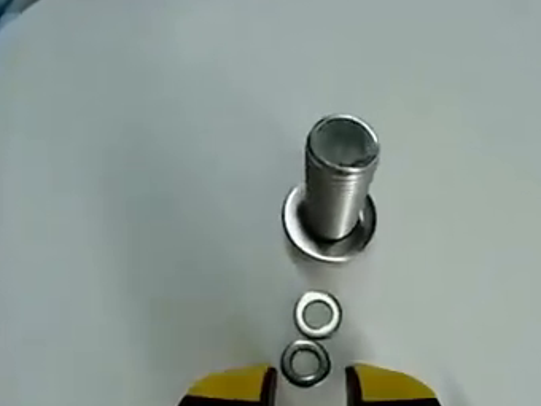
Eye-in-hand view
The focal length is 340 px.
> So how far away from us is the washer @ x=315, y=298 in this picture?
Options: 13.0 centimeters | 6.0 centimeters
13.0 centimeters
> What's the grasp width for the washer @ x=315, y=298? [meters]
0.018 meters.
